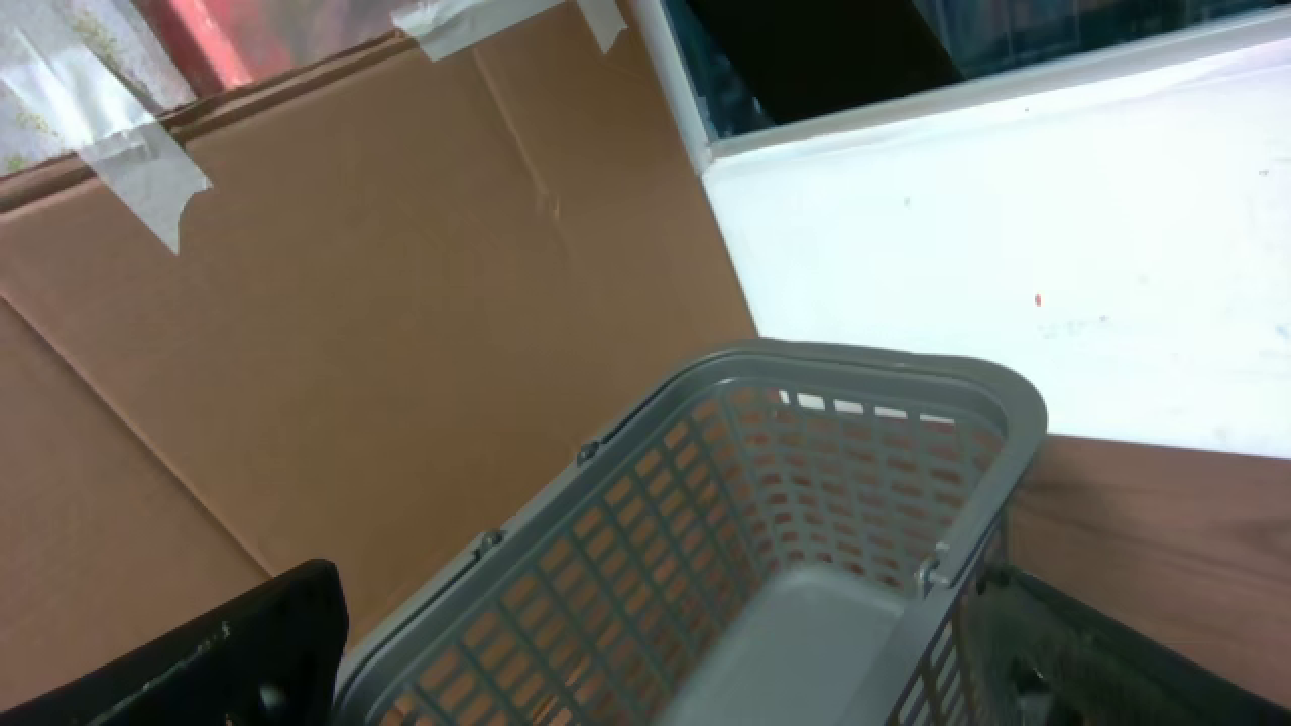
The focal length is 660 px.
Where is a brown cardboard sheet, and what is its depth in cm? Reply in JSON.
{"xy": [446, 279], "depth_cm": 56.9}
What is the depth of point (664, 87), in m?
0.747
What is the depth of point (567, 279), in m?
0.661
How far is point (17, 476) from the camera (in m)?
0.385
